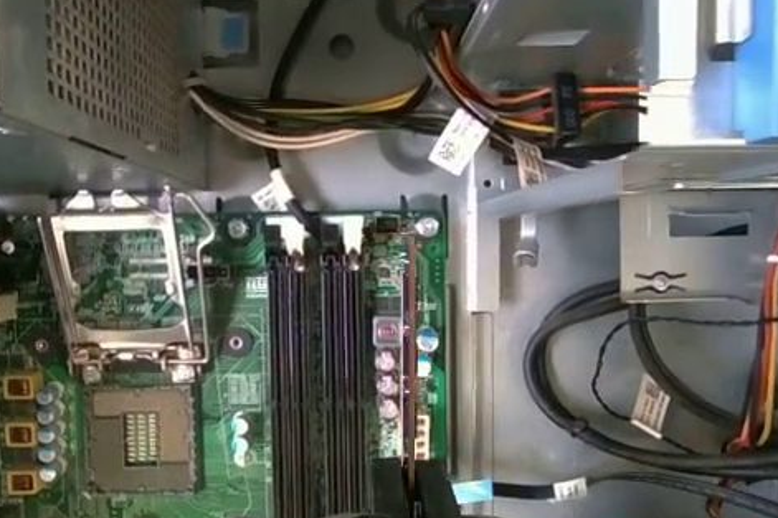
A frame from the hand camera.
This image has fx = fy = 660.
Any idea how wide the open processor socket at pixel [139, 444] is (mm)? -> 39
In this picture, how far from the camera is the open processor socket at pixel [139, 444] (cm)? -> 25.1
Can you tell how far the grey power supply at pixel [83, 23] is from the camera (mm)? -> 140
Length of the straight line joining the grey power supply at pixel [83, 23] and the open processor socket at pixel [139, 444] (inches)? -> 6.5
